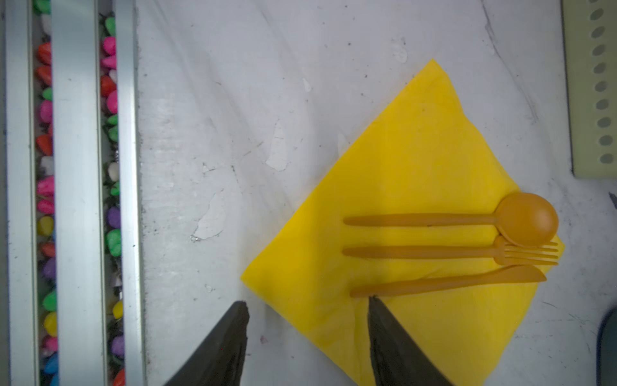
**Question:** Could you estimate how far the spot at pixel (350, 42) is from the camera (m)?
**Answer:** That's 0.156 metres.

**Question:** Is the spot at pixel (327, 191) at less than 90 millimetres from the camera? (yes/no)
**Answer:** no

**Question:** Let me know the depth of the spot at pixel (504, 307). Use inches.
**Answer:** Maybe 7.0 inches.

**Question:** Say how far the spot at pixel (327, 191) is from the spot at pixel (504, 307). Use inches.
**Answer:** About 7.0 inches apart.

